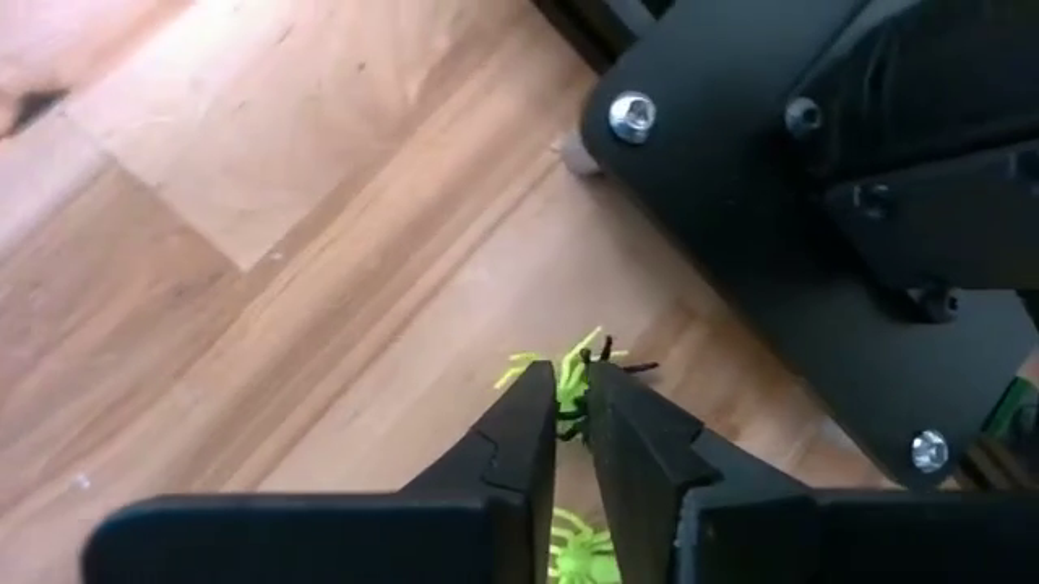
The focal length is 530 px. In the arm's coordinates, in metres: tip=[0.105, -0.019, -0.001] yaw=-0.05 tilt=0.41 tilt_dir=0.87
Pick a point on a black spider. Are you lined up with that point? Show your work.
Black spider: pixel (575, 416)
Spot straight below the gripper: (556, 366)
Error right in the picture ≈ 0.004 m
Error up in the picture ≈ -0.011 m
Picture right, in the arm's axes = (cos(yaw), sin(yaw)) = (cos(-0.05), sin(-0.05)) = (0.999, -0.050)
Picture up, in the arm's axes = (-sin(yaw), cos(yaw)) = (0.050, 0.999)
Move = error right × picture right + error up × picture up = 0.004 × (0.999, -0.050) + (-0.011) × (0.050, 0.999) = (0.003, -0.011) m
Goal = tip + move = (0.105, -0.019) + (0.003, -0.011) = (0.108, -0.030) m
Length of the move = √(0.003² + (-0.011)²) = 0.011 m
Lined up (within 0.02 m)? 0.011 < 0.02, so yes
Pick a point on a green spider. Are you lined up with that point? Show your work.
Green spider: pixel (582, 560)
Spot straight below the gripper: (556, 366)
Error right in the picture ≈ 0.005 m
Error up in the picture ≈ -0.047 m
Picture right, in the arm's axes = (cos(yaw), sin(yaw)) = (cos(-0.05), sin(-0.05)) = (0.999, -0.050)
Picture up, in the arm's axes = (-sin(yaw), cos(yaw)) = (0.050, 0.999)
Move = error right × picture right + error up × picture up = 0.005 × (0.999, -0.050) + (-0.047) × (0.050, 0.999) = (0.003, -0.047) m
Goal = tip + move = (0.105, -0.019) + (0.003, -0.047) = (0.108, -0.066) m
Length of the move = √(0.003² + (-0.047)²) = 0.047 m
Lined up (within 0.02 m)? 0.047 ≥ 0.02, so no
